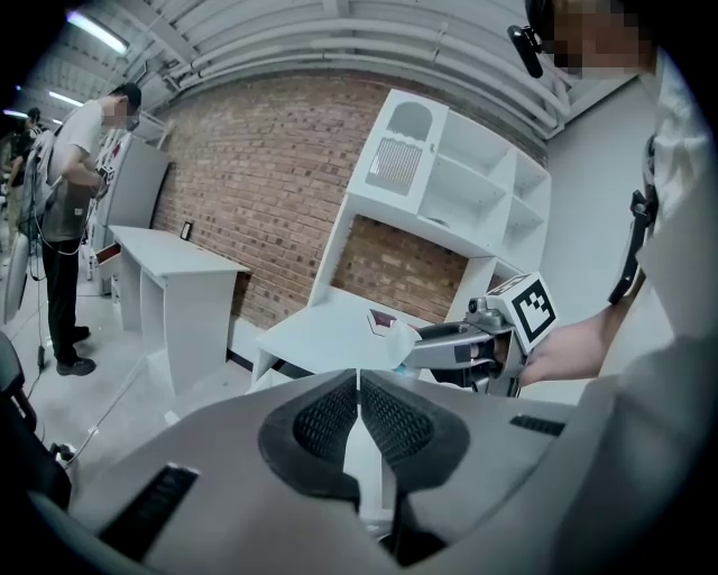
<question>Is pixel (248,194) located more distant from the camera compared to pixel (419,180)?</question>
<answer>Yes.</answer>
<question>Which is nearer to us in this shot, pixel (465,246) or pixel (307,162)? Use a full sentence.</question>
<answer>Weighing pixel (465,246) against pixel (307,162) for camera distance, the nearer is pixel (465,246).</answer>
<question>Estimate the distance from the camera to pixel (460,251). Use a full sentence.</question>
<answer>By my estimate, pixel (460,251) is 0.811 meters from the camera.</answer>
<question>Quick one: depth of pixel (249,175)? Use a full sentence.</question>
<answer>From where the picture was taken, pixel (249,175) is about 0.960 meters away.</answer>
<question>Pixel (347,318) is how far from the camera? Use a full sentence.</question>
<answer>The camera is separated from pixel (347,318) by 0.760 meters.</answer>
